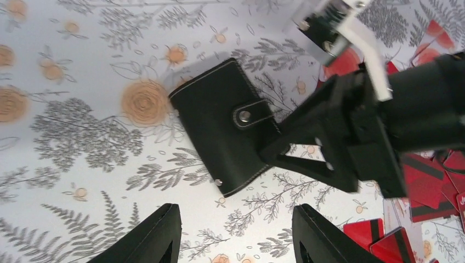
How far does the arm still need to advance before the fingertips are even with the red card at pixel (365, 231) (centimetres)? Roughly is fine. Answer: 12 centimetres.
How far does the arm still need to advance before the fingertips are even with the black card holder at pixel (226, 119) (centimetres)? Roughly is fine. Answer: 12 centimetres.
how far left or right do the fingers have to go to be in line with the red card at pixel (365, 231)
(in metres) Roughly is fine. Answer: 0.14 metres right.
